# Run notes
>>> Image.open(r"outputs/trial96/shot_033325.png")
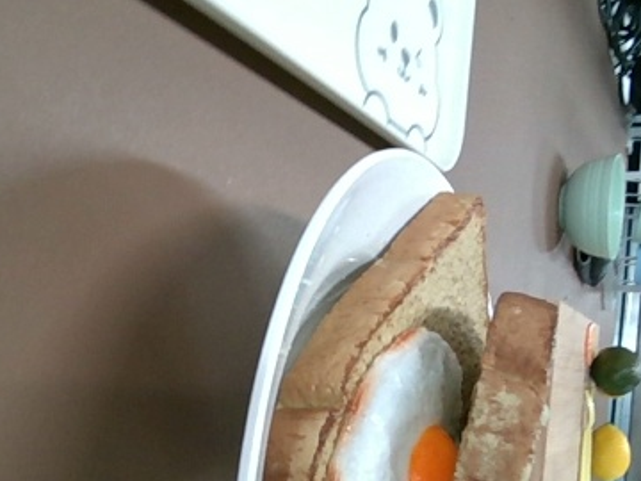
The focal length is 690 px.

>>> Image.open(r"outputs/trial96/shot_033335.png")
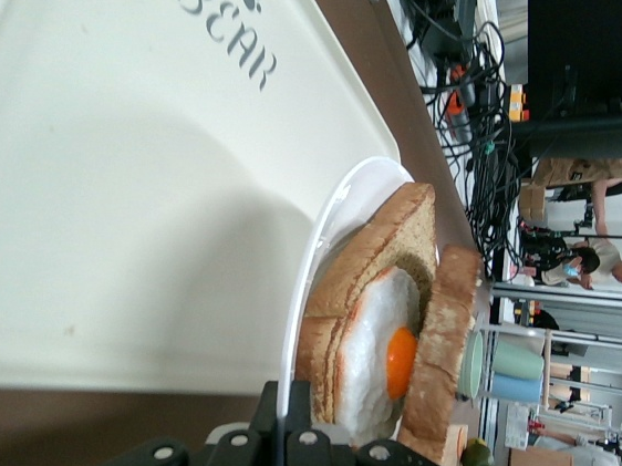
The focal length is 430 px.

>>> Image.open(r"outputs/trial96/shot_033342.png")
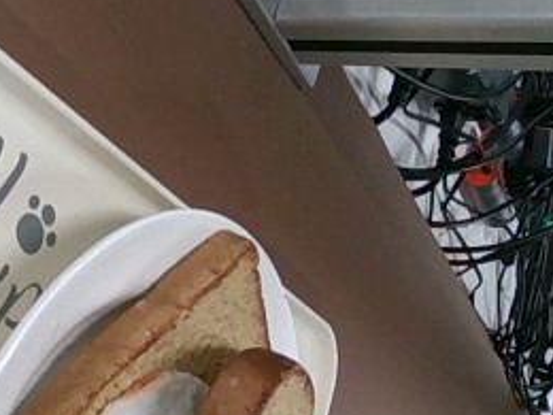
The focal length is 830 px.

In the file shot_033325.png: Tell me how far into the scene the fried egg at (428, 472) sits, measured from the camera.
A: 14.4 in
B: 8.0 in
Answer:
B
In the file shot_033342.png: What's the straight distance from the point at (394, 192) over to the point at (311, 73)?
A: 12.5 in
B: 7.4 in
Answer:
B
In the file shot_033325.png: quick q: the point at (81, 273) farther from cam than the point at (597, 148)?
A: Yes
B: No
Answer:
B
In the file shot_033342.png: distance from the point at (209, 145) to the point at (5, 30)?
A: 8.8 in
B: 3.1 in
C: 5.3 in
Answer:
C
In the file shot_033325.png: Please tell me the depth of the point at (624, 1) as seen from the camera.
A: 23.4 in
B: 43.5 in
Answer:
B
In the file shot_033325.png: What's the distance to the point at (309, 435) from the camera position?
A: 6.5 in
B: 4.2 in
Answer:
A
